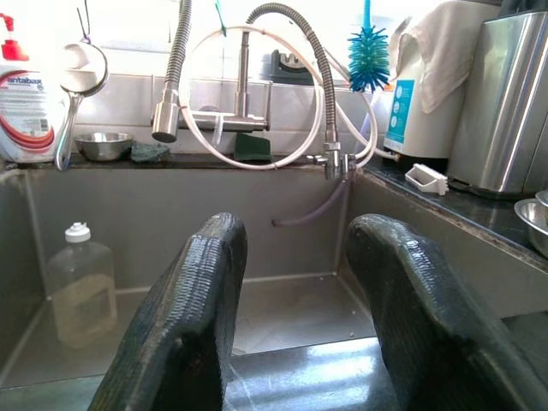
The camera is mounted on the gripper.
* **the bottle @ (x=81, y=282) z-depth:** 45.4 cm.
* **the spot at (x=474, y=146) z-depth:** 48.2 cm.
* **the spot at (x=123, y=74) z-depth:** 54.2 cm.
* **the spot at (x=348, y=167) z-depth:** 49.7 cm.
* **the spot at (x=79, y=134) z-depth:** 54.1 cm.
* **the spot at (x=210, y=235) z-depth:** 7.8 cm.
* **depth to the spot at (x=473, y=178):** 48.2 cm.
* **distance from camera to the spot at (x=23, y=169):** 48.8 cm.
